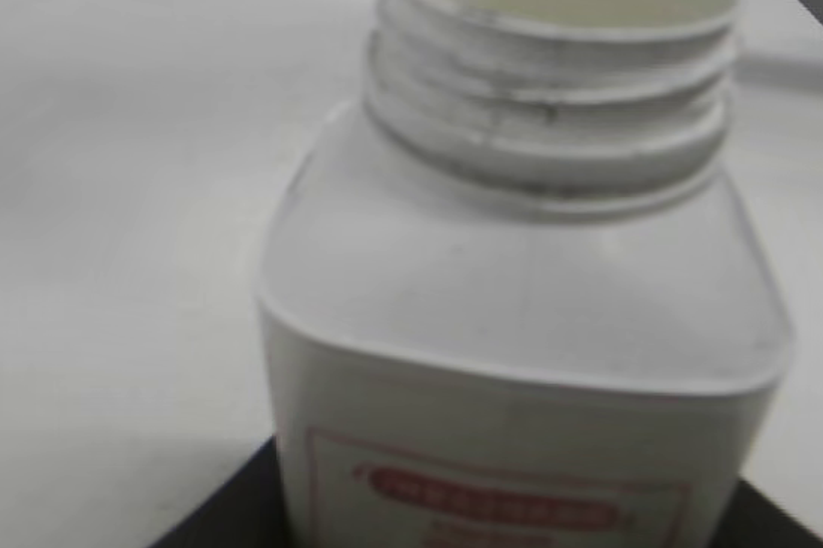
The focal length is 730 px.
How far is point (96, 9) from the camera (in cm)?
36.9
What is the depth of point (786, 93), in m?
0.375
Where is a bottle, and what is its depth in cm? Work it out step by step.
Pixel: (451, 238)
Edge pixels: (260, 276), (769, 276)
Span in pixels = 769 − 260 = 509 px
Real span ≈ 16.5 cm
Distance = focal length × real span ÷ span in pixels = 730 × 16.5 ÷ 509 = 23.7 cm
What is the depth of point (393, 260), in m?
0.227
